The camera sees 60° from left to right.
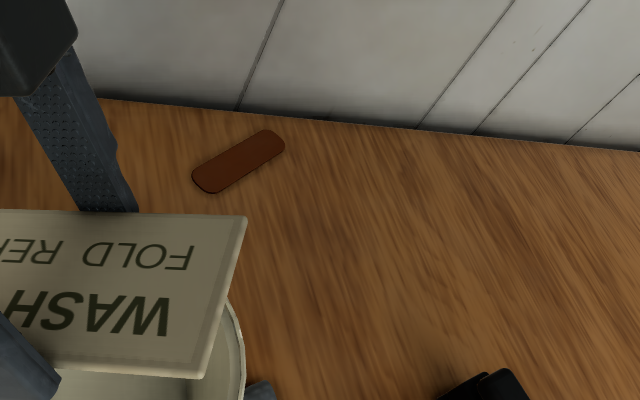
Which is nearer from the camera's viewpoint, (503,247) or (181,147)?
(181,147)

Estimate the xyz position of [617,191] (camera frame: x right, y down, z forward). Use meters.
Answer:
(0.440, -0.013, 0.826)

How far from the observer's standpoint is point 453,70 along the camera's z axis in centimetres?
66.0

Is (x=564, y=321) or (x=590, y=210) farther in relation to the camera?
(x=590, y=210)

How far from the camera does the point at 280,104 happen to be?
2.045 feet

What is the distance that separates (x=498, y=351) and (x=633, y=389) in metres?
0.17

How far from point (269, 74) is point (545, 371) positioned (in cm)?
40.6

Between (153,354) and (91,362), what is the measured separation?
0.075 ft

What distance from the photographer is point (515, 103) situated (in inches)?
29.60

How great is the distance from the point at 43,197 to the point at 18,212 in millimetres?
190

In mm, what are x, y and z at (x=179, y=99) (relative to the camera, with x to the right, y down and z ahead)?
(-145, -103, 574)

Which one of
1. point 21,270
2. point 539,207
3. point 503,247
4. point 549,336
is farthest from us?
point 539,207

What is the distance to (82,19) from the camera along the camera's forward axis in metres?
0.47

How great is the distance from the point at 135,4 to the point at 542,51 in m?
0.48

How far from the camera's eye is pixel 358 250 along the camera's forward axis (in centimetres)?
54.0

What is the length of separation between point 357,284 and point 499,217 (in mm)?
243

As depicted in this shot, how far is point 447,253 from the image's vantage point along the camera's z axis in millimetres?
590

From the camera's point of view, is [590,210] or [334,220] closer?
[334,220]

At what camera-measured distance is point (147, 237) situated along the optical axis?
24.2cm

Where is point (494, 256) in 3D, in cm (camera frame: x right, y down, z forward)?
(19.3, 6.3, 61.9)

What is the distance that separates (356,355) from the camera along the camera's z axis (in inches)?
18.37

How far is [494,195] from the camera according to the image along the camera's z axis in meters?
0.69

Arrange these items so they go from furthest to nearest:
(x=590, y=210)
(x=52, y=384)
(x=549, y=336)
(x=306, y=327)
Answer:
(x=590, y=210) → (x=549, y=336) → (x=306, y=327) → (x=52, y=384)
